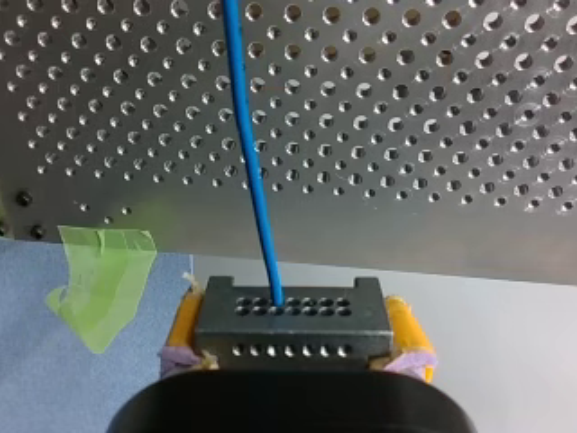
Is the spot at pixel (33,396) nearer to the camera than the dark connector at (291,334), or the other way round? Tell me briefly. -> That's the dark connector at (291,334).
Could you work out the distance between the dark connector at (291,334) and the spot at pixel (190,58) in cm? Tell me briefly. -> ~23.3 centimetres
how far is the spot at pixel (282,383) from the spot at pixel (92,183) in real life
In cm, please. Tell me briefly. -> Approximately 32.1 centimetres.
